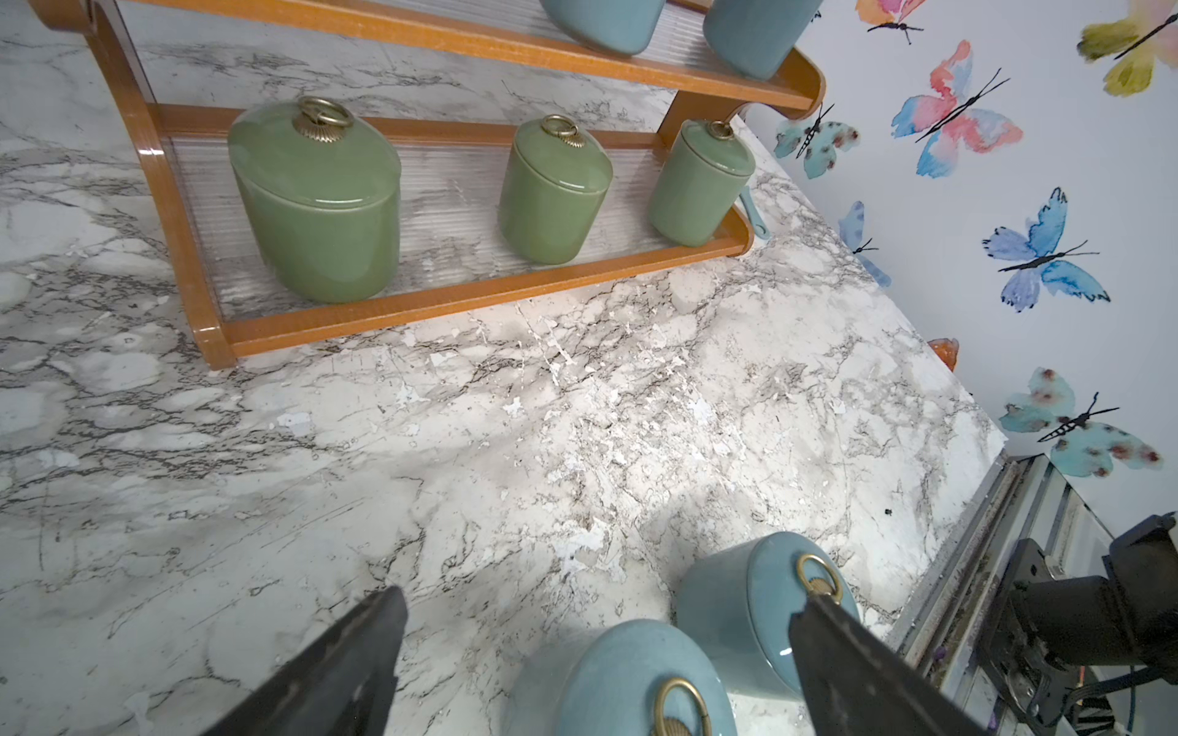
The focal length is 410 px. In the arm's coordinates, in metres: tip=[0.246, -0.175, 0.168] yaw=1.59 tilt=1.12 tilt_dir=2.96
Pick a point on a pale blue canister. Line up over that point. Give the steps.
Pale blue canister: pixel (615, 681)
Where the gripper would land: (477, 651)
Error right in the picture ~ 0.037 m
Error up in the picture ~ -0.012 m
Picture right, in the arm's axes = (cos(yaw), sin(yaw)) = (cos(1.59), sin(1.59)) = (-0.019, 1.000)
Picture up, in the arm's axes = (-sin(yaw), cos(yaw)) = (-1.000, -0.019)
Move = error right * picture right + error up * picture up = 0.037 * (-0.019, 1.000) + (-0.012) * (-1.000, -0.019) = (0.011, 0.037) m
Target = tip + move = (0.246, -0.175) + (0.011, 0.037) = (0.257, -0.138) m
Length of the move = sqrt(0.011**2 + 0.037**2) = 0.039 m
Lined up to begin with (within 0.02 m)? 0.039 >= 0.02, so no
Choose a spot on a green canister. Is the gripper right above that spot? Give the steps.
Green canister: pixel (709, 167)
Where the gripper would land: (477, 651)
Error right in the picture ~ 0.131 m
Error up in the picture ~ 0.340 m
Picture right, in the arm's axes = (cos(yaw), sin(yaw)) = (cos(1.59), sin(1.59)) = (-0.019, 1.000)
Picture up, in the arm's axes = (-sin(yaw), cos(yaw)) = (-1.000, -0.019)
Move = error right * picture right + error up * picture up = 0.131 * (-0.019, 1.000) + 0.340 * (-1.000, -0.019) = (-0.342, 0.125) m
Target = tip + move = (0.246, -0.175) + (-0.342, 0.125) = (-0.096, -0.050) m
Length of the move = sqrt((-0.342)**2 + 0.125**2) = 0.364 m
Lined up (within 0.02 m)? 0.364 >= 0.02, so no
